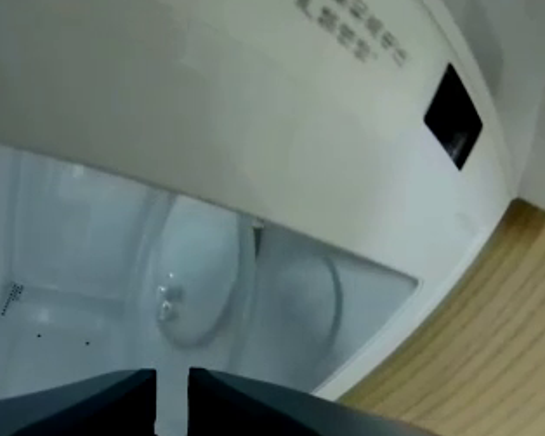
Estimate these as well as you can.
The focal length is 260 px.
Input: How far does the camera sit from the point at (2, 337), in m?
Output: 0.170 metres
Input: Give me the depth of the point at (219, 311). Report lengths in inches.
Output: 7.3 inches
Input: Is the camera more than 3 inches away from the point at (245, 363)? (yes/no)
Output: yes
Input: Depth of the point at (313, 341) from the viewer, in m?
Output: 0.117 metres
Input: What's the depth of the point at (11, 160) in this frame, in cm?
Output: 17.5 centimetres
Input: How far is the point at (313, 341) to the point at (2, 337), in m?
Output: 0.327 metres
